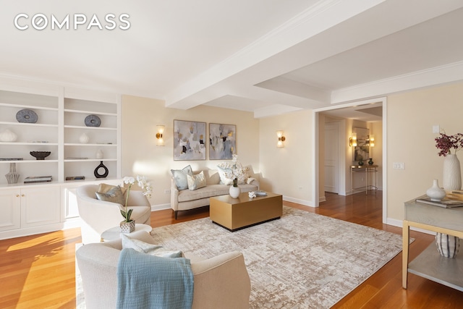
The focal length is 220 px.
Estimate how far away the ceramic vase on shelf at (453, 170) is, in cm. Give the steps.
Edge pixels: (450, 154), (452, 190)
Actual size: about 39.3 cm
Apparent size = sqrt((452 - 450)^2 + (190 - 154)^2) = 36 px
Depth = focal length * actual size / apparent size = 220 * 39.3 / 36 = 240.2 cm
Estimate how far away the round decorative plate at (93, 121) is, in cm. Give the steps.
Edge pixels: (84, 120), (101, 120)
Actual size: about 34.4 cm
Apparent size = 101 - 84 = 17 px
Depth = focal length * actual size / apparent size = 220 * 34.4 / 17 = 445.2 cm
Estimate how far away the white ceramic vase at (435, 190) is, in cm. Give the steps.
Edge pixels: (433, 180), (444, 197)
Actual size: about 19.3 cm
Apparent size = sqrt((444 - 433)^2 + (197 - 180)^2) = 20 px
Depth = focal length * actual size / apparent size = 220 * 19.3 / 20 = 212.3 cm
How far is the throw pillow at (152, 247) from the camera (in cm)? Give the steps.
Edge pixels: (121, 238), (183, 257)
Actual size: about 36.9 cm
Apparent size = sqrt((183 - 121)^2 + (257 - 238)^2) = 65 px
Depth = focal length * actual size / apparent size = 220 * 36.9 / 65 = 124.9 cm
